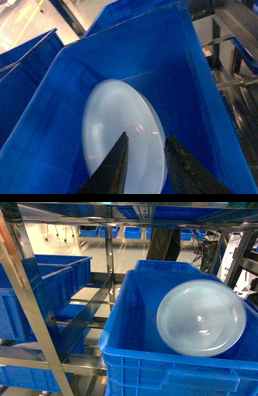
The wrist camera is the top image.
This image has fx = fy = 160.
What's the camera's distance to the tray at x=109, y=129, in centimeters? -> 28.3 cm, roughly.
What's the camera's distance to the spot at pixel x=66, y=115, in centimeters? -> 38.3 cm, roughly.
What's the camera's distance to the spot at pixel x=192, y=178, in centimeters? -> 6.5 cm, roughly.
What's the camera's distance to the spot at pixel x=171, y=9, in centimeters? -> 32.4 cm, roughly.
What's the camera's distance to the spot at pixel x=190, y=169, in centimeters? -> 6.9 cm, roughly.
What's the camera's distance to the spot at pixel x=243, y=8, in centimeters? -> 54.2 cm, roughly.
